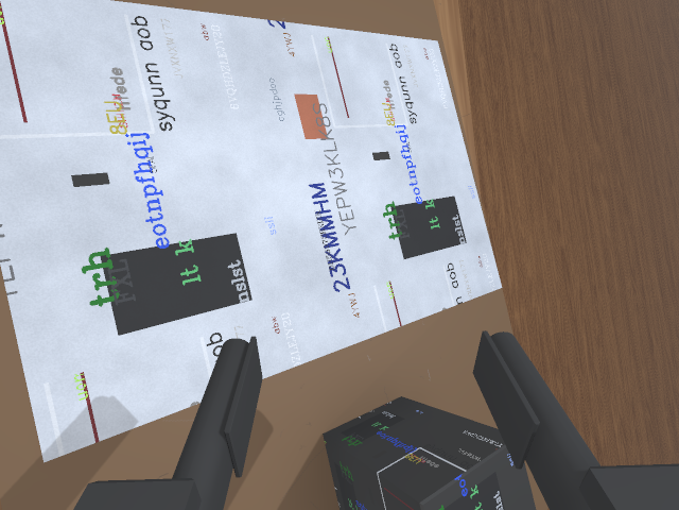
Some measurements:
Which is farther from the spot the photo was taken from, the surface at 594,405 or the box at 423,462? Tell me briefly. I think the surface at 594,405.
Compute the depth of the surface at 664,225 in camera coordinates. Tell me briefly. The depth is 1.80 meters.
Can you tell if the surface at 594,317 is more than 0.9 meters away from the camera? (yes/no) Yes.
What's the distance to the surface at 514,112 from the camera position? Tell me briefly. Approximately 1.34 meters.
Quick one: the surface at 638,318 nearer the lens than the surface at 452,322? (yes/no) No.
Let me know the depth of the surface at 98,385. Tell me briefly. Somewhere near 0.16 meters.
